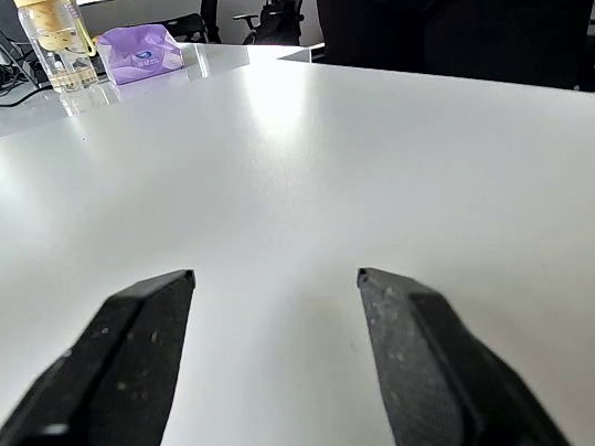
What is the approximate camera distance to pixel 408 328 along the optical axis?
6.7 centimetres

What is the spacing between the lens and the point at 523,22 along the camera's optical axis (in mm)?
389

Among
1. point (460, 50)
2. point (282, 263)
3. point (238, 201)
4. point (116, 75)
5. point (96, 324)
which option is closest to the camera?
point (96, 324)

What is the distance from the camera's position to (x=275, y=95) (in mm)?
344

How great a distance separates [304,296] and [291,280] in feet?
0.034

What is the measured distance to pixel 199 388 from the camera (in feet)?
0.287

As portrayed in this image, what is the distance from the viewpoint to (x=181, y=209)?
183 millimetres

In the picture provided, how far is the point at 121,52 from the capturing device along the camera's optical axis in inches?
21.33

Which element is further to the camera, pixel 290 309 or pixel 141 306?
pixel 290 309

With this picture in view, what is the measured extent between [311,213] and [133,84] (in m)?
0.490

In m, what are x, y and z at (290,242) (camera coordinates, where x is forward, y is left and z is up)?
(0.148, 0.003, -0.009)

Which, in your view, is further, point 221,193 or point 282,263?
point 221,193

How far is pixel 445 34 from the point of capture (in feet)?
1.441

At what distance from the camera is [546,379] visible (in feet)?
0.255

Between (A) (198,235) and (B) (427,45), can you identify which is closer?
(A) (198,235)

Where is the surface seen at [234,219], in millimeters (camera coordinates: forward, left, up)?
(169, 32, 2)

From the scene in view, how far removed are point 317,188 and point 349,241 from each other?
0.050 metres

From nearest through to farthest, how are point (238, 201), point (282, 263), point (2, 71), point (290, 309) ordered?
1. point (290, 309)
2. point (282, 263)
3. point (238, 201)
4. point (2, 71)

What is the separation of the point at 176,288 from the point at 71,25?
646 mm

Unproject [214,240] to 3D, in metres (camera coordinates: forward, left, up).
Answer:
(0.156, 0.039, -0.008)

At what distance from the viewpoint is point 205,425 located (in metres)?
0.078

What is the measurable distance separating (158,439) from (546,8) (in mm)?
499
